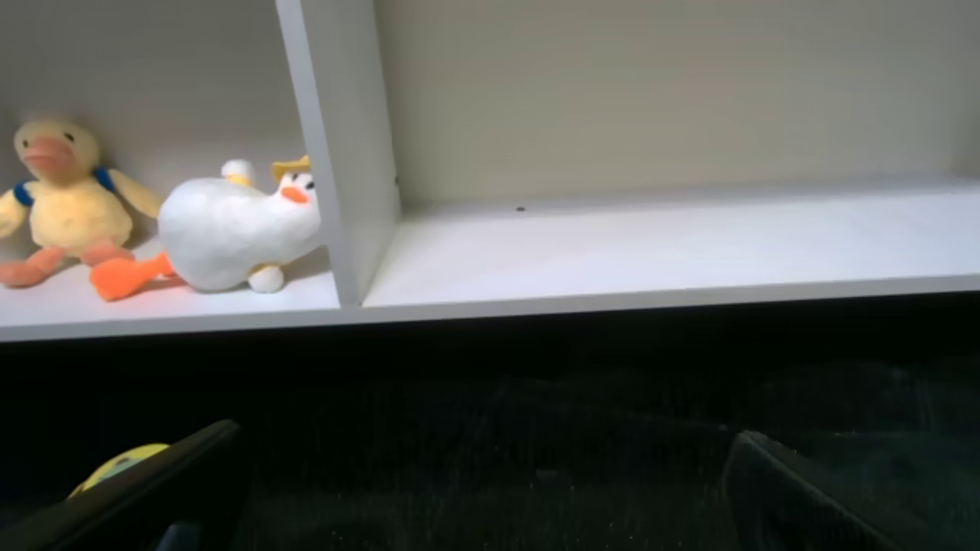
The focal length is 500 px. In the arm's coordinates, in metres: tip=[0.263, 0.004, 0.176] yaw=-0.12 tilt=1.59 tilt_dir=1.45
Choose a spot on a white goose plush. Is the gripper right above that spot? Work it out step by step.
White goose plush: pixel (236, 231)
Going straight down, the gripper lands: below the picture
Gap right in the picture ≈ -0.168 m
Gap up in the picture ≈ 0.217 m
Picture right, in the arm's axes = (cos(yaw), sin(yaw)) = (cos(-0.12), sin(-0.12)) = (0.993, -0.120)
Picture up, in the arm's axes = (-sin(yaw), cos(yaw)) = (0.120, 0.993)
Move = gap right * picture right + gap up * picture up = -0.168 * (0.993, -0.120) + 0.217 * (0.120, 0.993) = (-0.141, 0.236) m
Goal = tip + move = (0.263, 0.004) + (-0.141, 0.236) = (0.122, 0.240) m
Distance to move = sqrt((-0.141)^2 + 0.236^2) = 0.275 m
Lined up (within 0.02 m)? 0.275 >= 0.02, so no
